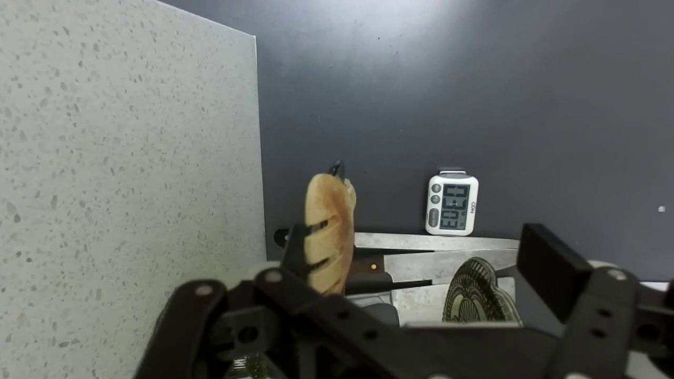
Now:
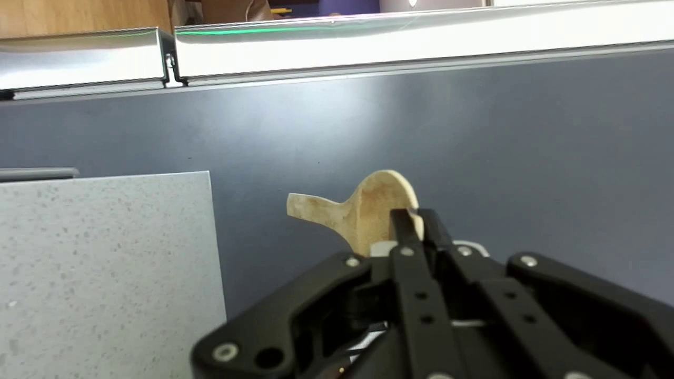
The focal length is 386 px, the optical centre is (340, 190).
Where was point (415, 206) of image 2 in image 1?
moved
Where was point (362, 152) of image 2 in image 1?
[431, 31]
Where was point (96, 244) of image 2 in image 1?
[110, 65]
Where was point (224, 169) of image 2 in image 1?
[271, 36]
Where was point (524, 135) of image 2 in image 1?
[641, 29]
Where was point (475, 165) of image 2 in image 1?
[568, 63]
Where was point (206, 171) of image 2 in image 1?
[252, 36]
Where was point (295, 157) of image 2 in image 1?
[352, 30]
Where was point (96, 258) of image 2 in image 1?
[110, 81]
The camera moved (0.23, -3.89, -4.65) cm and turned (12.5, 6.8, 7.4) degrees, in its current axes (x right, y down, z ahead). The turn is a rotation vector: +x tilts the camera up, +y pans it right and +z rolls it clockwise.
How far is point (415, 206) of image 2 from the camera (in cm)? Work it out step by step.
In image 1: it moved, so can't triangulate
Depth by eye ≈ 17.1 cm
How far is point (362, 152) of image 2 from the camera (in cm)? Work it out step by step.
In image 1: (431, 31)
Lens distortion: small
With the camera's turn undone = (431, 31) rotated by (-12.5, -6.8, -7.4) degrees = (365, 118)
Parallax in y = 118 − 152 = -34 px
Pixels from centre = 118 − 190 = -72 px
Depth = (focal length × move down − pixels from centre × move ahead) ÷ parallax = (386 × (-3.89) − (-72) × (-4.65)) ÷ (-34) = (-1501.54 − 334.8) ÷ (-34) = -1836.34 ÷ (-34) = 54.0 cm
